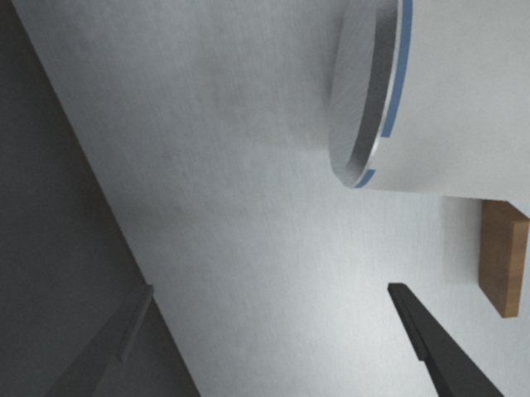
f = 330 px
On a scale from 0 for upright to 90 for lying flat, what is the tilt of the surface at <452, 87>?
82 deg
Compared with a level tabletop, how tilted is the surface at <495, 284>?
90 deg
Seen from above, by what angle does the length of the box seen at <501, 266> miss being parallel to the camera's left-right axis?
76 deg
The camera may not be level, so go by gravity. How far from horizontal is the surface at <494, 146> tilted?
12 deg
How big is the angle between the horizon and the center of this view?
62 deg
